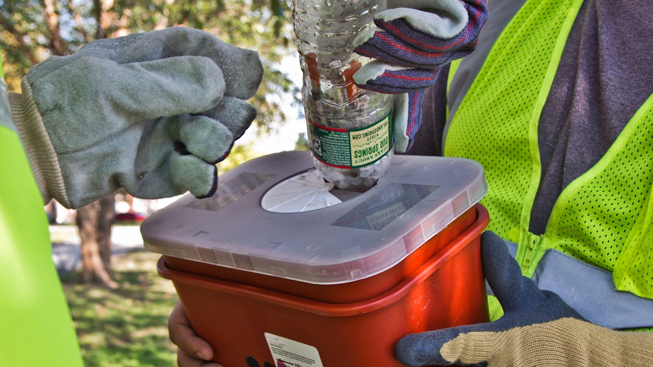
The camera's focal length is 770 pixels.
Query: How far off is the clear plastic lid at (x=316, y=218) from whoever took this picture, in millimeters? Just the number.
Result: 593
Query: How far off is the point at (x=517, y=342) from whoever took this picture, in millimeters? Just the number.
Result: 560
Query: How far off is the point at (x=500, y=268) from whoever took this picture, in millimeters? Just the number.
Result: 620
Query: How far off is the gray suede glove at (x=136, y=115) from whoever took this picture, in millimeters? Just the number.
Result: 521
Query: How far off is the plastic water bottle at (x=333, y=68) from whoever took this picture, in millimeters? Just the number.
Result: 636
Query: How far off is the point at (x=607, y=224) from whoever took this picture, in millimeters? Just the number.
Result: 643
